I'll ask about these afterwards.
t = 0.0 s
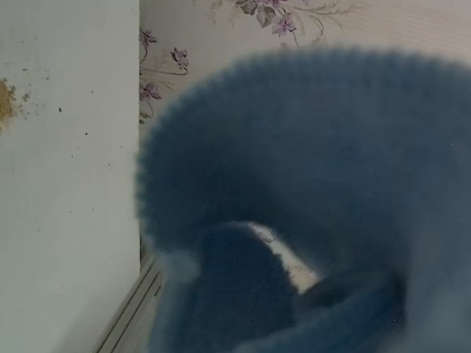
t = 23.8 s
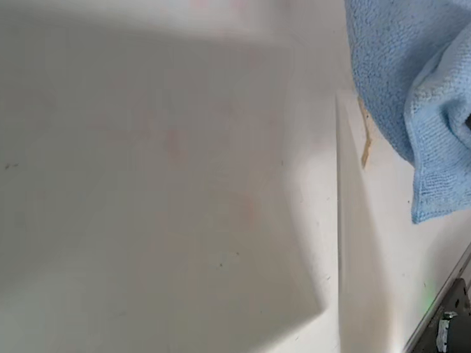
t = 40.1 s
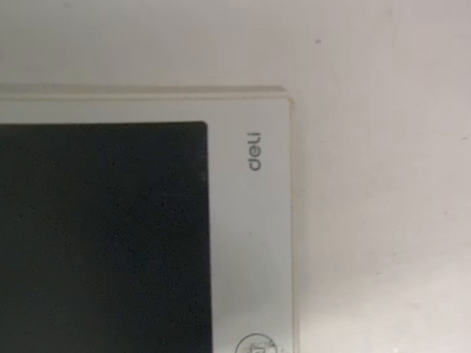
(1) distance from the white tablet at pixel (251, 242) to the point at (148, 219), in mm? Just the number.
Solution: 32
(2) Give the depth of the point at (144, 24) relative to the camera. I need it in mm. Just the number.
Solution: 149
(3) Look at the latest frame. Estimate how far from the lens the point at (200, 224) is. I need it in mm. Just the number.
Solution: 144
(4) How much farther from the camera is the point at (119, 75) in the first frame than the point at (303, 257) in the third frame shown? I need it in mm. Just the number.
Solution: 288
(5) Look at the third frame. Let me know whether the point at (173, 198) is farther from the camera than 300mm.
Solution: No
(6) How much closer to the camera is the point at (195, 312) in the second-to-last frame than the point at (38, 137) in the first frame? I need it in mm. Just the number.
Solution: 87
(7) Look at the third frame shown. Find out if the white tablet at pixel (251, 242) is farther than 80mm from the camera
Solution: Yes
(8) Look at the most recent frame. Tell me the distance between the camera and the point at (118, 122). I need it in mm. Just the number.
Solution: 149
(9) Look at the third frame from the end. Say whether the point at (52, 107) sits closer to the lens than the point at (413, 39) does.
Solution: Yes
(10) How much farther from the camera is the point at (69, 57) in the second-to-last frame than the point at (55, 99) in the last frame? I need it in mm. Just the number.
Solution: 70
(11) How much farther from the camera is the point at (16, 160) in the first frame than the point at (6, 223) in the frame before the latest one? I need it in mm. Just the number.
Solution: 114
